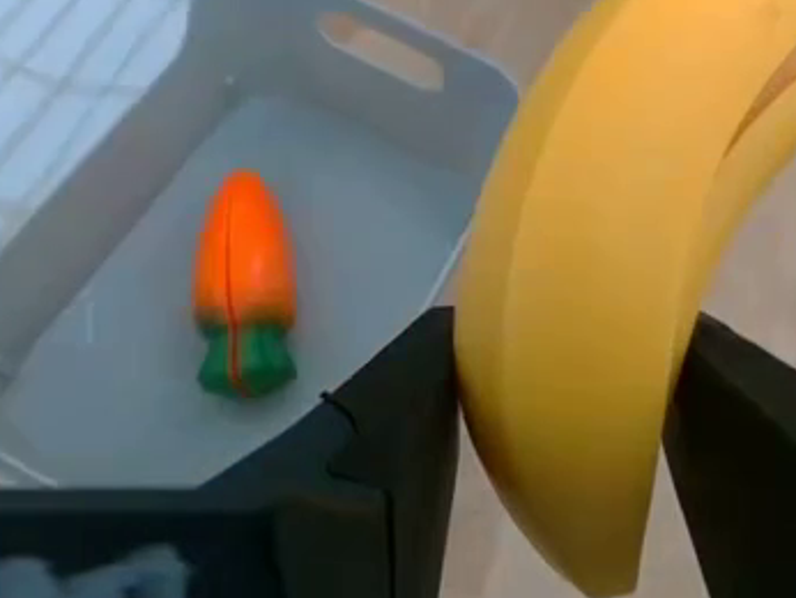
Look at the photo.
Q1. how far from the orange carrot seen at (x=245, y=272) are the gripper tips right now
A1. 18.7 cm

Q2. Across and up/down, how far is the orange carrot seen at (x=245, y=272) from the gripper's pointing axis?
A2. left 9.8 cm, then down 6.1 cm

